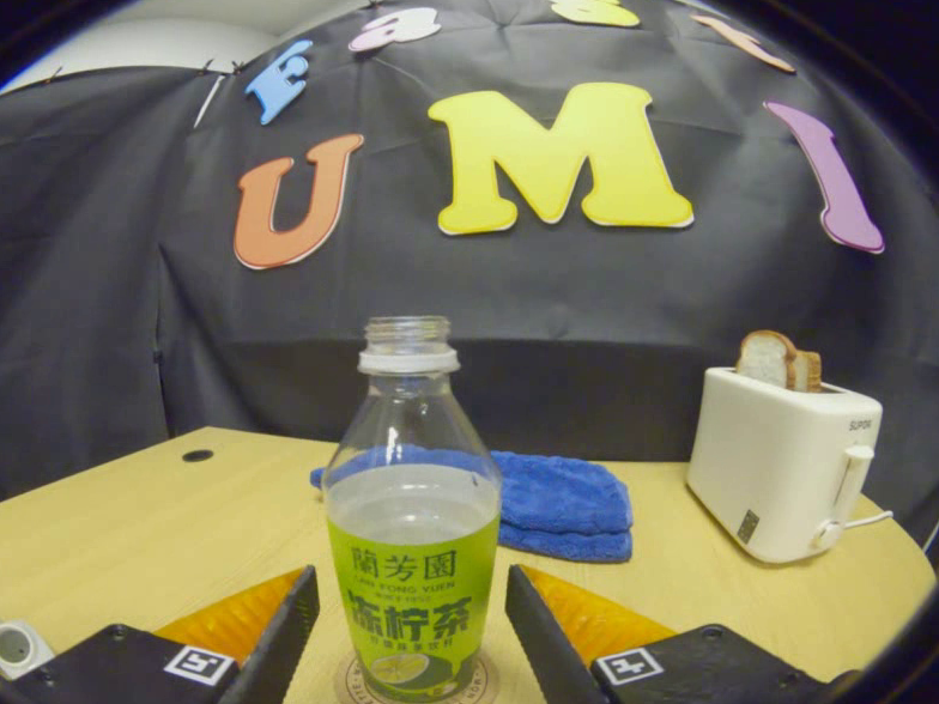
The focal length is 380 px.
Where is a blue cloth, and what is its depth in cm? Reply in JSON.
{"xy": [565, 510], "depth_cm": 30.4}
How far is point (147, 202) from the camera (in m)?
0.75
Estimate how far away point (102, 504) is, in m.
0.36
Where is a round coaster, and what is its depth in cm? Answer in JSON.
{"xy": [352, 690], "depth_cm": 15.4}
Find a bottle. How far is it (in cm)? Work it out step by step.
Pixel: (411, 474)
Edges: (326, 509), (498, 509)
Size in pixels = 498 - 326 = 172 px
True size ≈ 5.4 cm
Depth = focal length · true size / size in pixels = 380 · 5.4 / 172 = 11.9 cm
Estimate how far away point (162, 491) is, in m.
0.42
